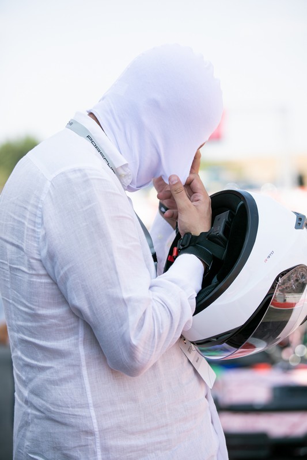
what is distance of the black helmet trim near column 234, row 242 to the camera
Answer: 138.5 cm.
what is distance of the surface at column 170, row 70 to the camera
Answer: 133.8 cm.
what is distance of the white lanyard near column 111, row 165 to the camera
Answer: 127.6 cm.
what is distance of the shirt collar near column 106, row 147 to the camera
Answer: 127.5 cm.
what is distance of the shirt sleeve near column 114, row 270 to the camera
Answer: 114.1 cm.
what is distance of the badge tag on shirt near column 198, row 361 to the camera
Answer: 135.6 cm.
